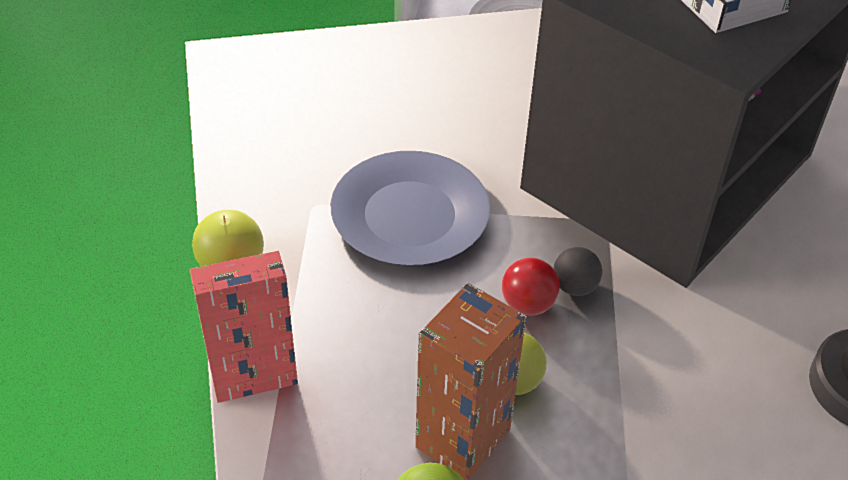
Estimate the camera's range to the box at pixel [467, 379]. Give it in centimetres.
Somewhere near 101 cm.
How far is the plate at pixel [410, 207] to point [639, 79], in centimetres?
Around 35 cm, point to point.
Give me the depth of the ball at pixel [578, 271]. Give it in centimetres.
126 cm from the camera.
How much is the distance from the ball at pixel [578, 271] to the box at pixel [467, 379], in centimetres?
30 cm or so.
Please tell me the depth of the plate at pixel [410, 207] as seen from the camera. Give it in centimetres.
About 139 cm.
